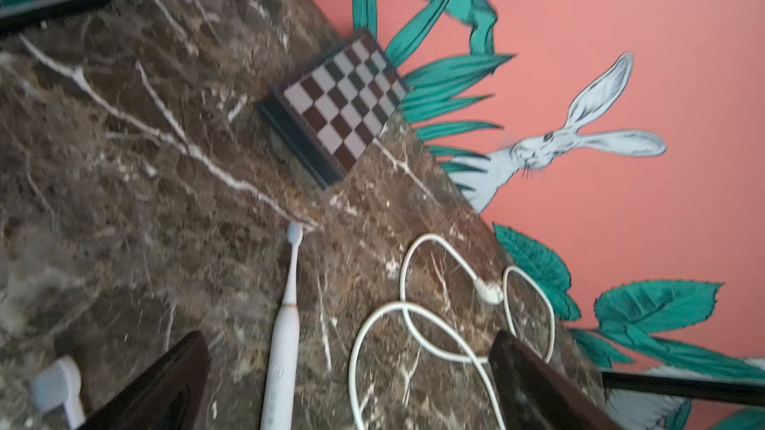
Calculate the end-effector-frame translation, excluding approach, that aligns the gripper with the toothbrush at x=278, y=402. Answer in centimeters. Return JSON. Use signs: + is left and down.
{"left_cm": 5.4, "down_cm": 16.3}
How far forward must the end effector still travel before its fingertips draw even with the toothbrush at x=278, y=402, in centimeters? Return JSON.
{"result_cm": 6.9}
